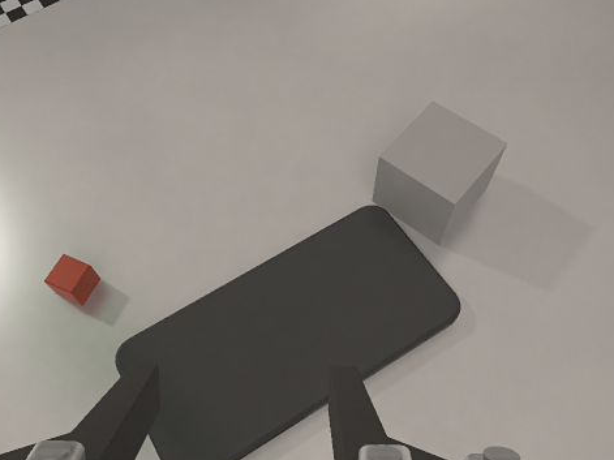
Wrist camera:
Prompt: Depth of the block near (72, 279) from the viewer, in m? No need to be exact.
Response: Around 0.28 metres.

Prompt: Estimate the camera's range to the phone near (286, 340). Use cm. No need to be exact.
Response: It's 27 centimetres away.

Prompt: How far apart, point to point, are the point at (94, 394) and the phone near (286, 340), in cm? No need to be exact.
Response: Roughly 9 centimetres in a straight line.

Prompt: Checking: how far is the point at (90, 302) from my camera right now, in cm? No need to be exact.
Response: About 29 centimetres from the camera.

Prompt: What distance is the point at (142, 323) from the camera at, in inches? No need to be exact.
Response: 11 inches, roughly.

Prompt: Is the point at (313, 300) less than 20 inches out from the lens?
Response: yes

